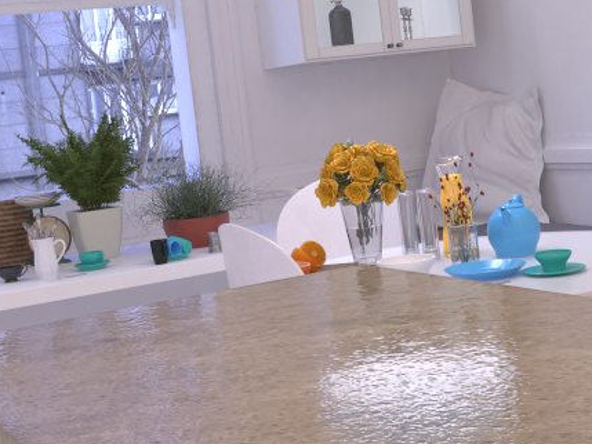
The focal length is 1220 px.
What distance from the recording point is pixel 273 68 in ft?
16.7

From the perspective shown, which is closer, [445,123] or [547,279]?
[547,279]

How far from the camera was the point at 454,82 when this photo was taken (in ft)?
17.4

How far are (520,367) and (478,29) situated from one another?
4.40 metres

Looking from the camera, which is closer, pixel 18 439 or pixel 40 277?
pixel 18 439

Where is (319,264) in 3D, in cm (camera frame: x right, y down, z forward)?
(6, 11, 320)

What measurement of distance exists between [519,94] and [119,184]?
1.84 meters

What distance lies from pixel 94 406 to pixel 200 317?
412 millimetres

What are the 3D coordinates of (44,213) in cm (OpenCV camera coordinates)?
(-98, -4, 480)

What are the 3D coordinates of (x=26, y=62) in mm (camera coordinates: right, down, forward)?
(-1765, -1049, 8055)

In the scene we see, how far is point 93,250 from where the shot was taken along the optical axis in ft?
14.0

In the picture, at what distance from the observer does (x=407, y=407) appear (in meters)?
0.99

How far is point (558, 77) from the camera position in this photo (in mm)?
4880

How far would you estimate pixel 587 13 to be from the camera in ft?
15.3

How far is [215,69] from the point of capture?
16.6ft

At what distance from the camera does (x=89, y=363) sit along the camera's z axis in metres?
1.33

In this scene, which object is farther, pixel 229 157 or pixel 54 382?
pixel 229 157

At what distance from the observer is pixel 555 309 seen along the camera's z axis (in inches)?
51.9

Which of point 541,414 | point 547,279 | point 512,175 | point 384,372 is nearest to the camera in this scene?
point 541,414

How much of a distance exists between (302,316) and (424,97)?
413cm

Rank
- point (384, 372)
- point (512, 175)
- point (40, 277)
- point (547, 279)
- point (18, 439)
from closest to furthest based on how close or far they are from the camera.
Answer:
point (18, 439)
point (384, 372)
point (547, 279)
point (40, 277)
point (512, 175)

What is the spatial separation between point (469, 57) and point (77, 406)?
4477mm

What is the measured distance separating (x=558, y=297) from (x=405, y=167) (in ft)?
13.3
